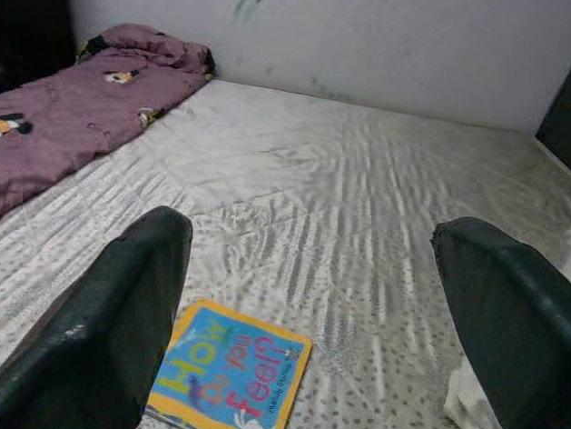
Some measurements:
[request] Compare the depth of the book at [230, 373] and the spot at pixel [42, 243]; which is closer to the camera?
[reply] Should be the book at [230, 373].
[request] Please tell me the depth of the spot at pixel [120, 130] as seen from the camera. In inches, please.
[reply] The depth is 35.9in.
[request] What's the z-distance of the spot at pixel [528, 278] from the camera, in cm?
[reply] Approximately 6.8cm.
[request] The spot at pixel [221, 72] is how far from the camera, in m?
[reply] Estimated at 1.396m.
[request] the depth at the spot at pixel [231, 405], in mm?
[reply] 419mm, roughly.
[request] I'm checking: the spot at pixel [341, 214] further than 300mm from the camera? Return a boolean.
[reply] True
